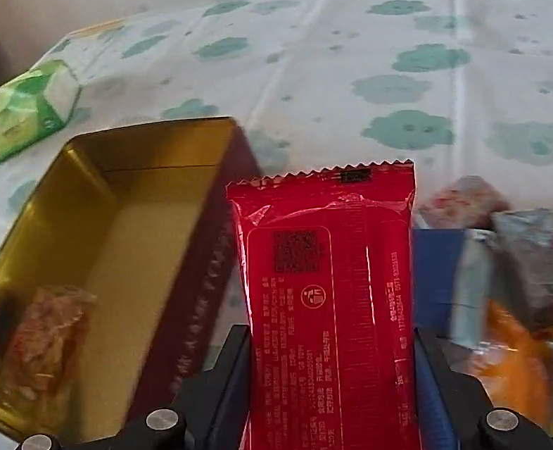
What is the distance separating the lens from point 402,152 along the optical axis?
0.289 metres

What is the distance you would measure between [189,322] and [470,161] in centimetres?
20.4

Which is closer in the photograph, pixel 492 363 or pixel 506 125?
pixel 492 363

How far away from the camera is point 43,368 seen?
0.809 ft

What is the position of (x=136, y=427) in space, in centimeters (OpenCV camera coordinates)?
(-2.8, 3.9, 7.6)

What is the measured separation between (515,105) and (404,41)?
137 millimetres

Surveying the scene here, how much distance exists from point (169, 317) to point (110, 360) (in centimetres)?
8.6

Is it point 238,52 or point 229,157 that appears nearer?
point 229,157

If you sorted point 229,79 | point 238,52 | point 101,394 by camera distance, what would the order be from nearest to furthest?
1. point 101,394
2. point 229,79
3. point 238,52

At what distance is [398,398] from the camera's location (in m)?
0.102

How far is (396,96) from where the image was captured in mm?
329

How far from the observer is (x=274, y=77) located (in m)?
0.392

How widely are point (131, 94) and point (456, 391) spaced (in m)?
0.468

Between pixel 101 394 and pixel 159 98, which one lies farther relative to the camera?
pixel 159 98

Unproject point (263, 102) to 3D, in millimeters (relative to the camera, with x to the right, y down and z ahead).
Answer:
(-13, -107, 371)

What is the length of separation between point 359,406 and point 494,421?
0.040 m

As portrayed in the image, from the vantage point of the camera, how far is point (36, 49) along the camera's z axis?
69.15 inches

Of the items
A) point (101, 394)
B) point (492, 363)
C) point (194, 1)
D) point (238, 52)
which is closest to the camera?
point (492, 363)

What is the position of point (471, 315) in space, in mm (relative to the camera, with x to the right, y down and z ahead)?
(78, 37, 160)

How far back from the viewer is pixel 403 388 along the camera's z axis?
103 mm

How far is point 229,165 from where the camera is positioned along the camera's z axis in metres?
0.263

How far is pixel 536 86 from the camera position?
11.51 inches

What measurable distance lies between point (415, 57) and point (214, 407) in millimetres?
357
